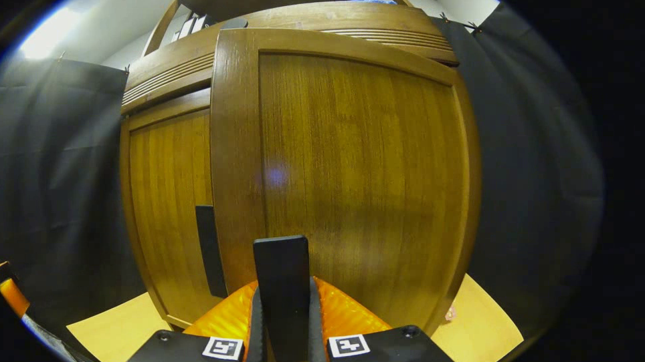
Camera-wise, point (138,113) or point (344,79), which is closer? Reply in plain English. Between point (138,113) and point (344,79), the one that comes first in depth is point (344,79).
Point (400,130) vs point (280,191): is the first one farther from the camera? yes
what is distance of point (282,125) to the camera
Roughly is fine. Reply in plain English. The distance between the lens and point (282,125) is 16 centimeters.
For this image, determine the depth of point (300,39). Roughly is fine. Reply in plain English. The depth of point (300,39) is 15 centimeters.
